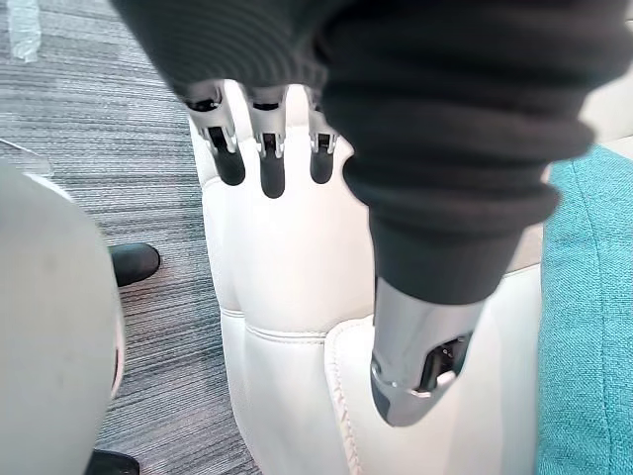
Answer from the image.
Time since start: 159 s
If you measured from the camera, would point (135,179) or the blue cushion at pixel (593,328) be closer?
Depth-wise, of point (135,179) and the blue cushion at pixel (593,328), the nearer is the blue cushion at pixel (593,328).

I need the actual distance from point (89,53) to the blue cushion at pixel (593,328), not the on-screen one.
Straight-line distance, point (89,53) to the blue cushion at pixel (593,328): 81.0 centimetres.

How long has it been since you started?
It has been 159 seconds since I started.

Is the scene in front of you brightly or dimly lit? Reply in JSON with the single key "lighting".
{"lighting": "bright"}

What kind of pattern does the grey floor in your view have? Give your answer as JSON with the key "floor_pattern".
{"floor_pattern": "fine streaky lines"}

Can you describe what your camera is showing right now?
My black and silver gripper fingers are over a white, stitched, leather-like seat, with a teal cushion on the right and a grey streaked floor on the left.

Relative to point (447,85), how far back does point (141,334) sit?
In this image, point (141,334) is behind point (447,85) by roughly 48.1 centimetres.

